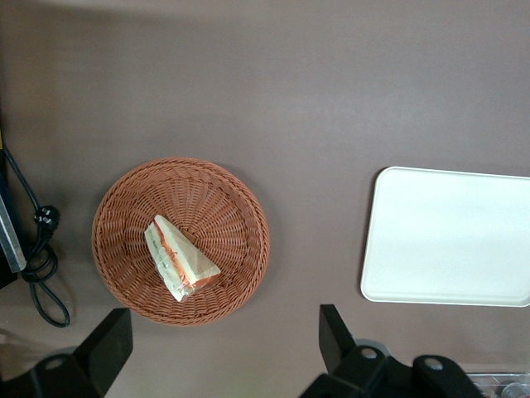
Is the horizontal gap from the cream tray at pixel 447,236 to the left edge bigger than half the image width?
Answer: Yes
If the camera panned right, would the cream tray at pixel 447,236's distance from the centre of the view grow?
Answer: No
